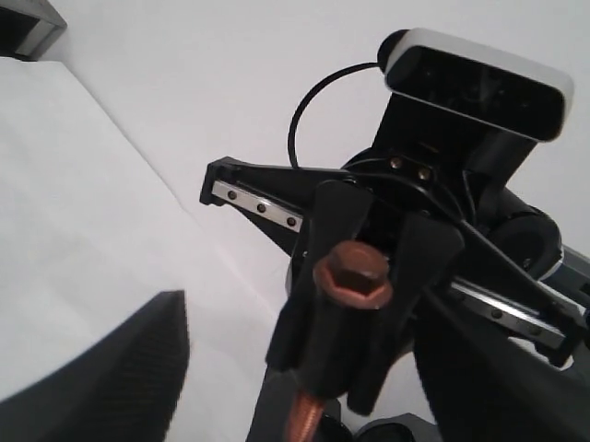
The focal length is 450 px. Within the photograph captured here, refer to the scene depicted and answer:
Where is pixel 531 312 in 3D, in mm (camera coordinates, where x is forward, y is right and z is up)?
(164, 84, -40)

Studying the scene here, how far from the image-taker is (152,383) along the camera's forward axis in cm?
9.4

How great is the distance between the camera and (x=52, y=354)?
1.272 ft

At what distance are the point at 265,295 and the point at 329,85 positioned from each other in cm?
36.9

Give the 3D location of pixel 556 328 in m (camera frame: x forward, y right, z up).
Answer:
(0.160, 0.091, -0.044)

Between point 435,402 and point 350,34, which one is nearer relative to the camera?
point 435,402

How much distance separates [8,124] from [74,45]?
0.913 feet

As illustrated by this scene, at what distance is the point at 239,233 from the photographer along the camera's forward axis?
78.4 cm

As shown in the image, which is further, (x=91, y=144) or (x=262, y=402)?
(x=91, y=144)

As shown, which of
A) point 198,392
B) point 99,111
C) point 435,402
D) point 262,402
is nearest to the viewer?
point 435,402

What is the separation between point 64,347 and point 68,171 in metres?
0.258

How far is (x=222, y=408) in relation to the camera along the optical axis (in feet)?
1.694

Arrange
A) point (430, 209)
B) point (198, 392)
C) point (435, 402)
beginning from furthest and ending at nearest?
point (198, 392) > point (430, 209) > point (435, 402)

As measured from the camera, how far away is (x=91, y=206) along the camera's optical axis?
570 mm

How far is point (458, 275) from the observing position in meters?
0.171

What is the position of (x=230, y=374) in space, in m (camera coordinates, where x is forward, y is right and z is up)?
(0.570, -0.082, -0.216)

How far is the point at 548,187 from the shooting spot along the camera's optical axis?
2.270 feet

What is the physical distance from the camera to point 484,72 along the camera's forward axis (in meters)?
0.173

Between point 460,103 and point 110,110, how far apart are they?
711 millimetres

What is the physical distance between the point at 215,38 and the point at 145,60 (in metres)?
0.124

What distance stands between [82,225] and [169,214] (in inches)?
7.63

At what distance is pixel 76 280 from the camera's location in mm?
466
